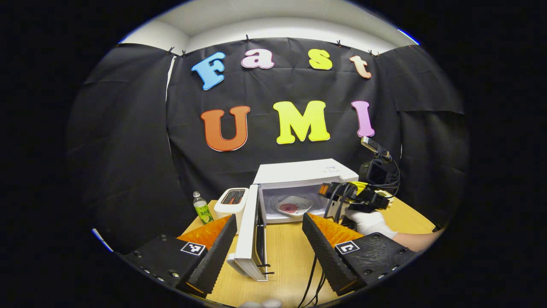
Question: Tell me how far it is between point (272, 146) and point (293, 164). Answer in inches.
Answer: 8.2in

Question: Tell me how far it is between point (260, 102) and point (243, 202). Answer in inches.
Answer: 24.5in

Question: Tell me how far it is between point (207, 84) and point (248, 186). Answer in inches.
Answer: 31.0in

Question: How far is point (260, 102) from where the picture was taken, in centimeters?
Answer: 75.2cm

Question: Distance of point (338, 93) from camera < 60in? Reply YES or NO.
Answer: YES

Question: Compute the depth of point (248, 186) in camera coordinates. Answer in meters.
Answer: 0.790m

